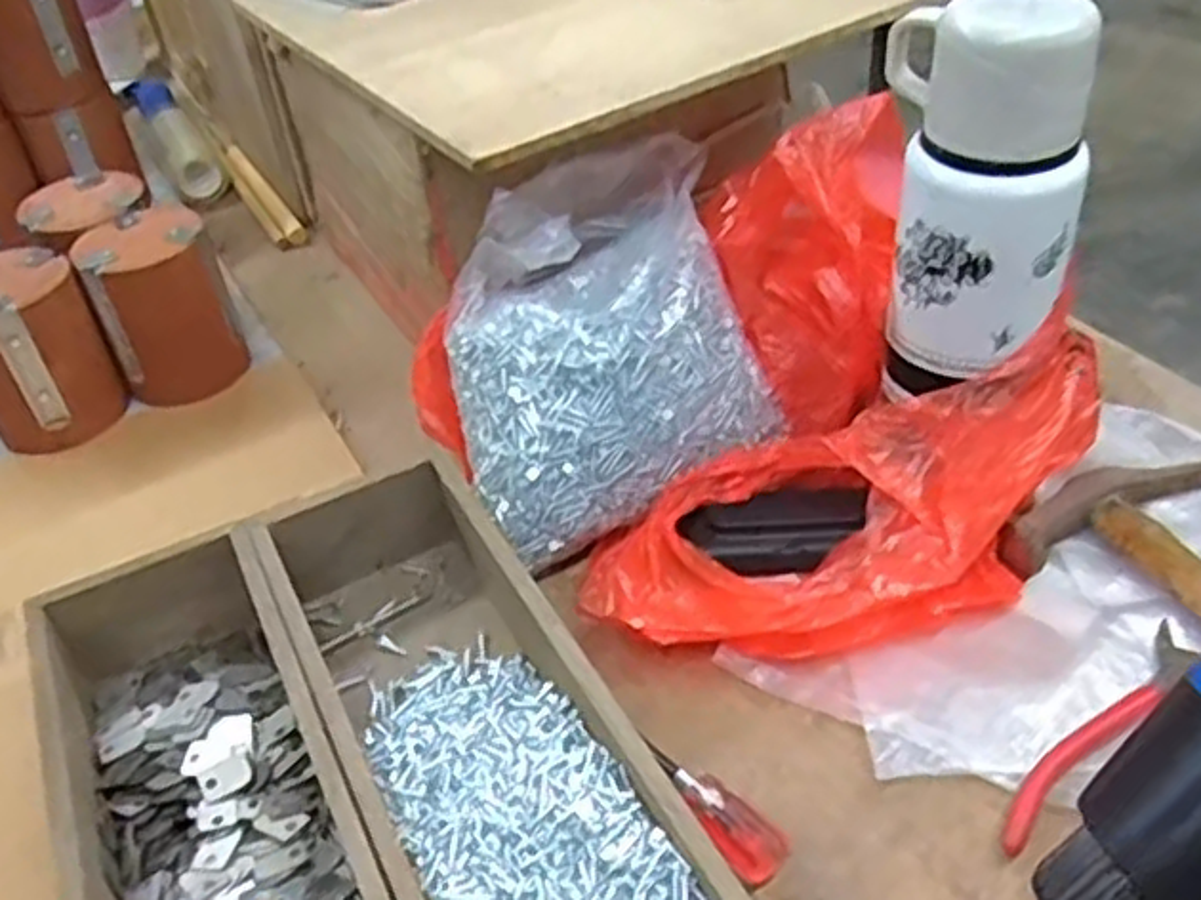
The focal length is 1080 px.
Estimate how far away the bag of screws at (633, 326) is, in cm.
57.8
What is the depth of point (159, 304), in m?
0.643
